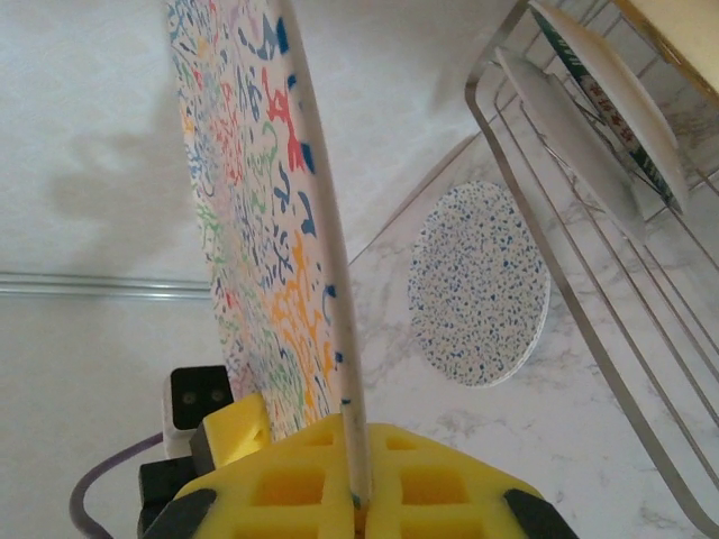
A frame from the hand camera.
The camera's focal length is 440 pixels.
I want the one farther from the camera, the spot at pixel [362, 201] or the grey speckled plate at [479, 286]. Reply in plain English. The spot at pixel [362, 201] is the farther one.
Which has the larger depth value, the spot at pixel [105, 445] or the spot at pixel [681, 107]? Reply in plain English. The spot at pixel [105, 445] is further away.
The spot at pixel [598, 171] — depth? [cm] Round it. Reply in plain English. Depth: 26 centimeters.
If you measured straight from the grey speckled plate at [479, 286] to the spot at pixel [49, 298] with a ruler, what would you get? [cm] Round it. Reply in plain English. That's roughly 74 centimeters.
